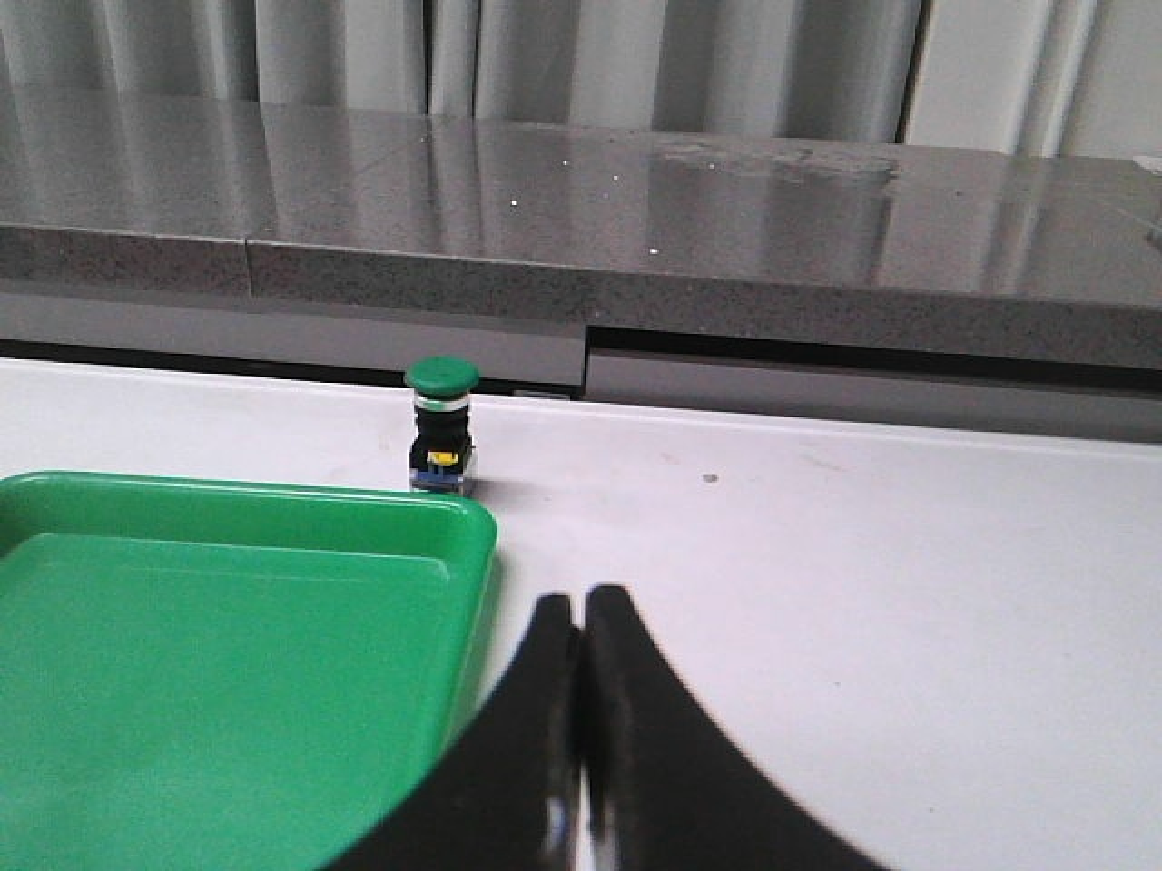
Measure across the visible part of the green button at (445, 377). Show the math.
Actual size ~ 3.7 cm
Endpoints: (405, 377), (478, 377)
Size in the image = 478 - 405 = 73 px
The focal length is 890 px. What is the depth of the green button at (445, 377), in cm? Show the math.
Distance = focal length * actual size / size in the image = 890 * 3.7 / 73 = 45.1 cm
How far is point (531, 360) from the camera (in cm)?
60.6
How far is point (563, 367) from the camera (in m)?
0.606
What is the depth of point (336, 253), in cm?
57.9
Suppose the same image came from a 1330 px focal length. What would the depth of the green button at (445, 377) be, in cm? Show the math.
Distance = focal length * actual size / size in the image = 1330 * 3.7 / 73 = 67.4 cm
